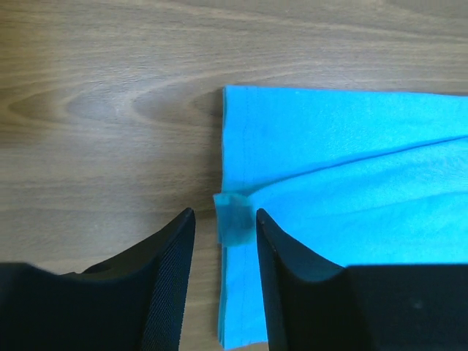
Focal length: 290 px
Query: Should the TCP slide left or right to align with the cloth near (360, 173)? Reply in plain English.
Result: From the hand's current position, the cloth near (360, 173) is to the right.
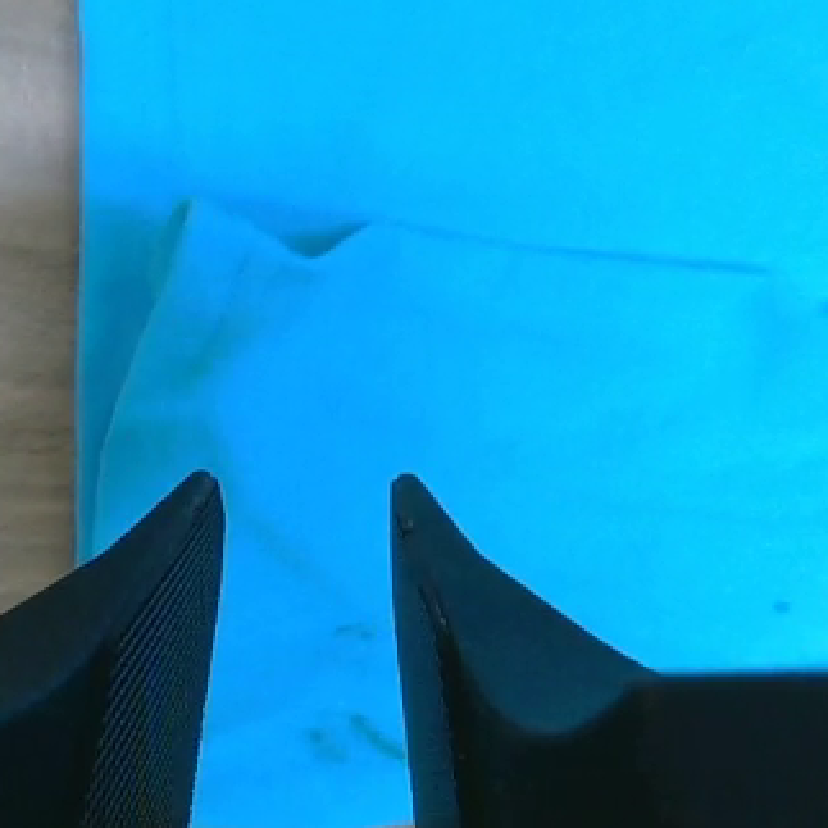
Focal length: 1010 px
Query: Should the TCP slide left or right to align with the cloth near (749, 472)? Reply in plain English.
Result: From the hand's current position, the cloth near (749, 472) is to the right.
